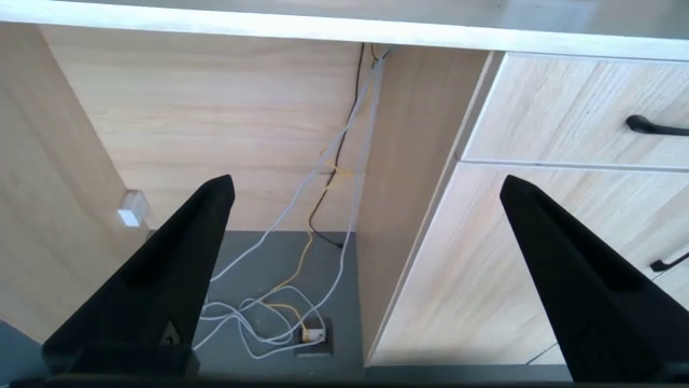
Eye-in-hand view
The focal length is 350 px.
What depth would a depth sensor at the camera report for the spot at x=572, y=84? Don't use digits.
Thirty-five centimetres

For the spot at x=528, y=362 and the spot at x=496, y=105, whose distance to the camera is larger?
The spot at x=528, y=362

What distance is there between the spot at x=469, y=287 and the spot at x=209, y=349? Don't use digits.
Eighty-four centimetres

how much behind the spot at x=623, y=127 is the spot at x=299, y=167
Don't use digits.
Seventy-six centimetres

Please tell me the depth of the spot at x=469, y=287 as seen from the camera. Don't use digits.
Sixty-five centimetres

